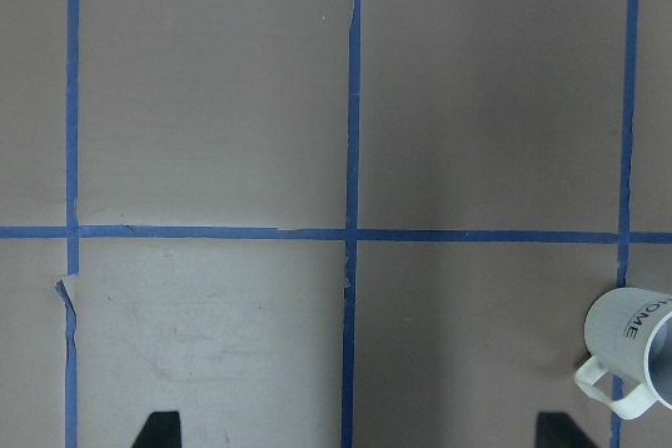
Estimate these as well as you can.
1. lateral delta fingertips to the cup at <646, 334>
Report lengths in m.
right by 0.231
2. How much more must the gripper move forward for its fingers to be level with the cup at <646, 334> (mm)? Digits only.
258
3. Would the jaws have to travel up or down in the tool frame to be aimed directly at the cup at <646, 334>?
down
